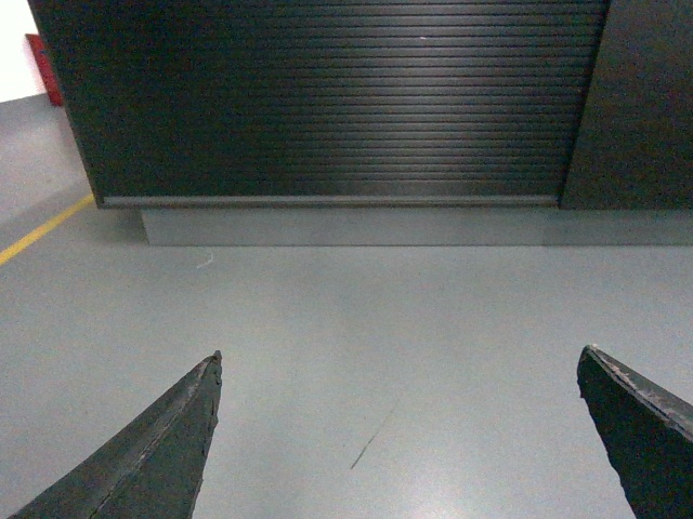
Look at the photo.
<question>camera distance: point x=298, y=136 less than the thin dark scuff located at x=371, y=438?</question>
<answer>no</answer>
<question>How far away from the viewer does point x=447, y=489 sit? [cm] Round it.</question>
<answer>68 centimeters, roughly.</answer>
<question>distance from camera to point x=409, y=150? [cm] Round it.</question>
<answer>The camera is 119 centimeters from point x=409, y=150.</answer>
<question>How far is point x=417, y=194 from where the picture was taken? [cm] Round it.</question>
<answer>Approximately 125 centimeters.</answer>
